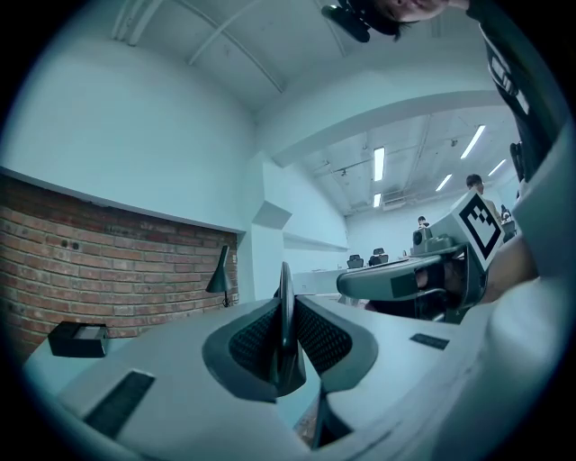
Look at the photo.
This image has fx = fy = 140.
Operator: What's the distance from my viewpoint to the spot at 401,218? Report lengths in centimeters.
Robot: That's 428.1 cm.
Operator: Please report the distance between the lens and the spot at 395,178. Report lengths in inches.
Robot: That's 138.3 in.
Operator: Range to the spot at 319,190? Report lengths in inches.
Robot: That's 122.4 in.
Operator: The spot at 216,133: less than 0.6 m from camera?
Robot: No.
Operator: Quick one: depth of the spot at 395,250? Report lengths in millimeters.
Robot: It's roughly 4197 mm from the lens.
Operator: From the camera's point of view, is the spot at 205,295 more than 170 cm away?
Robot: No.
